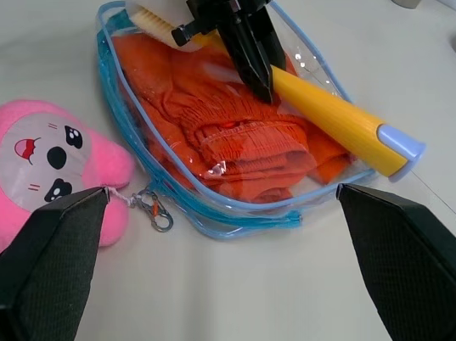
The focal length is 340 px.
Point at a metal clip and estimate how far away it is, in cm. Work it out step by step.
Location: (156, 210)
Edges: (139, 192), (169, 230)
Size in the image = √((169 − 139)² + (230 − 192)²) = 48 px
Real size ≈ 3.5 cm
Depth = focal length × real size ÷ size in the image = 340 × 3.5 ÷ 48 = 24.8 cm
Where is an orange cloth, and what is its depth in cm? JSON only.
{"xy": [248, 148], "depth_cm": 25.4}
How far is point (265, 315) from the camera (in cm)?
21.7
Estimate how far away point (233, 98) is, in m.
0.285
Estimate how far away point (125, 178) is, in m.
0.233
